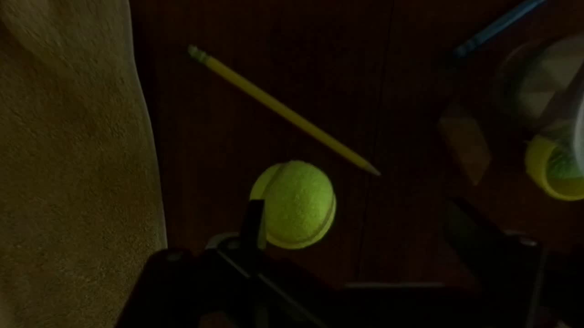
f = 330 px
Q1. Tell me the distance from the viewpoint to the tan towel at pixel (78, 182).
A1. 27 centimeters

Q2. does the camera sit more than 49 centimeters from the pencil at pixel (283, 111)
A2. No

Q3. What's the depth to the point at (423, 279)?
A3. 32 centimeters

